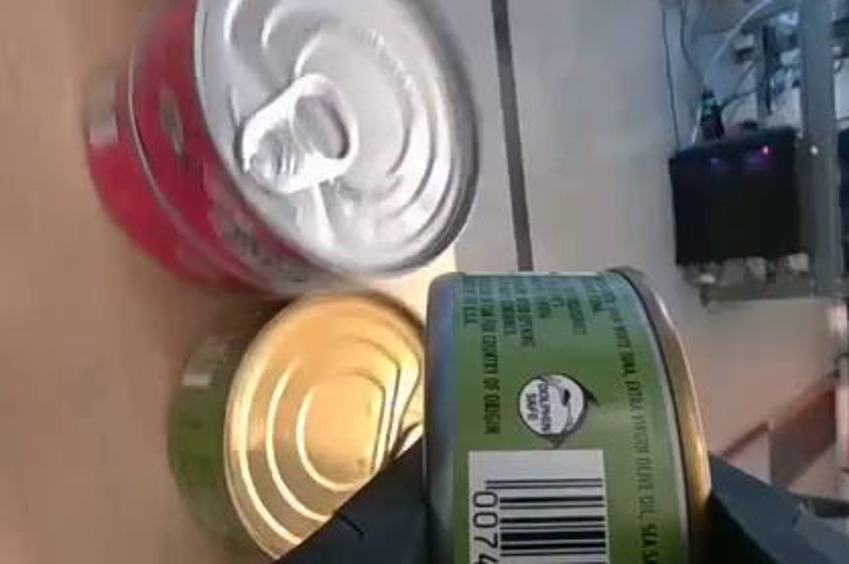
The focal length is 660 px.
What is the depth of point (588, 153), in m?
2.157
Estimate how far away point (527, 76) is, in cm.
191.3
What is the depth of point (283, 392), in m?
0.182
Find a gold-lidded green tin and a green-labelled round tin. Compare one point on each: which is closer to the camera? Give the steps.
Gold-lidded green tin: pixel (311, 437), depth: about 18.7 cm
Green-labelled round tin: pixel (567, 485), depth: about 7.7 cm
Comparison: 7.7 < 18.7
Closer to the camera: green-labelled round tin
